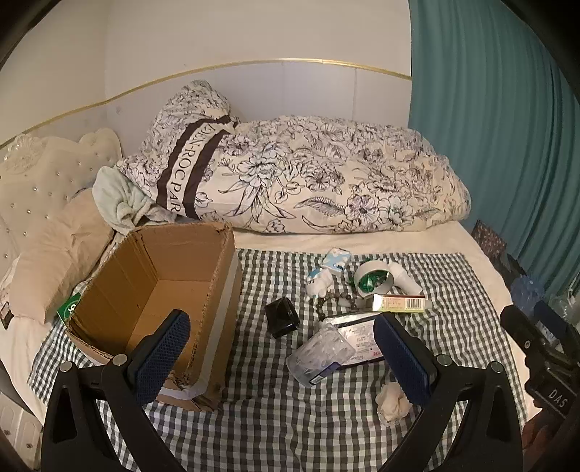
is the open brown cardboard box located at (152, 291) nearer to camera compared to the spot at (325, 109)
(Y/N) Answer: Y
